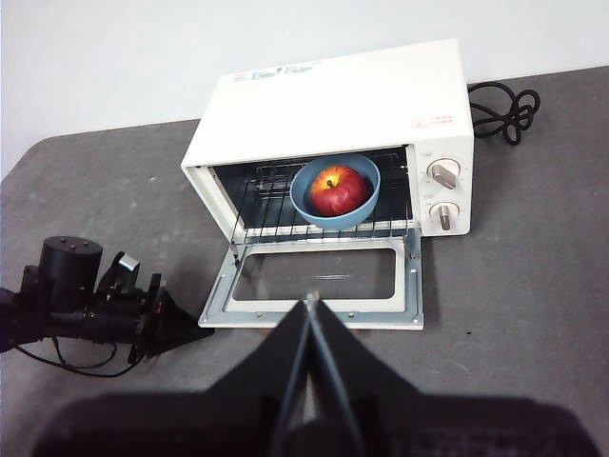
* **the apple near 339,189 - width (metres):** 0.071
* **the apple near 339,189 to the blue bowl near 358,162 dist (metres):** 0.046
